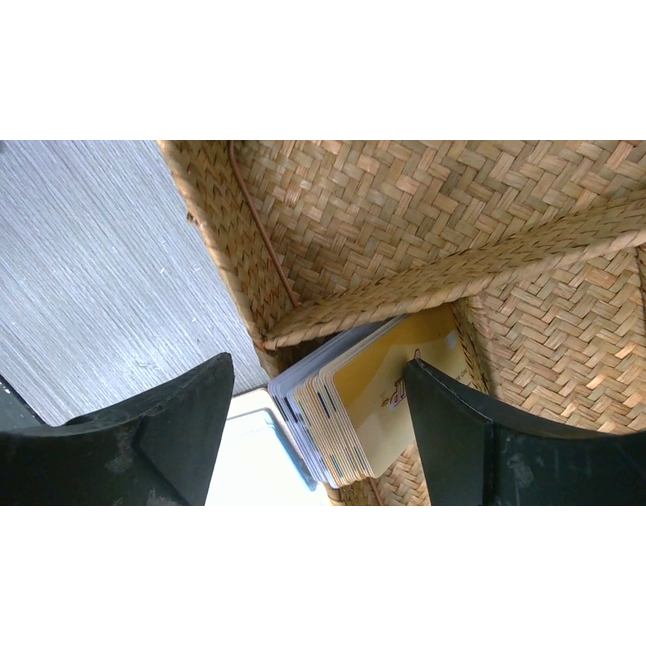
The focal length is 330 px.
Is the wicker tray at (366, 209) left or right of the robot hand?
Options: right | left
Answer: right
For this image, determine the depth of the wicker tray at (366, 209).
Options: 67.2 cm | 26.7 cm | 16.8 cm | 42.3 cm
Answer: 16.8 cm
